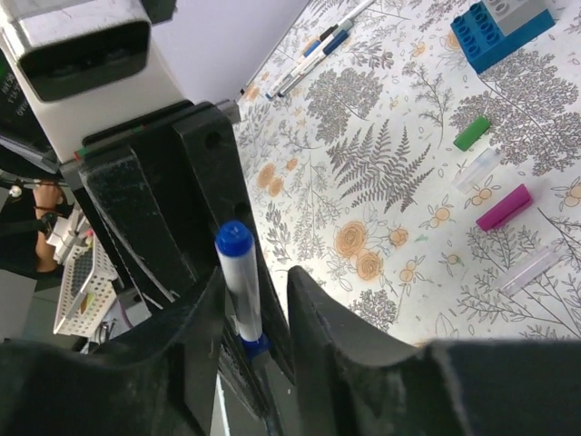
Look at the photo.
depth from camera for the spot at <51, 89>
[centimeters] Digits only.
12.7
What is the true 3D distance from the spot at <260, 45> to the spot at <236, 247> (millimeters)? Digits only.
816
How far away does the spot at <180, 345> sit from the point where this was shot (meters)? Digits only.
0.072
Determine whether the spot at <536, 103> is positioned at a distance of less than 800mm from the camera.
Yep.
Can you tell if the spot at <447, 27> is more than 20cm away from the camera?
Yep.
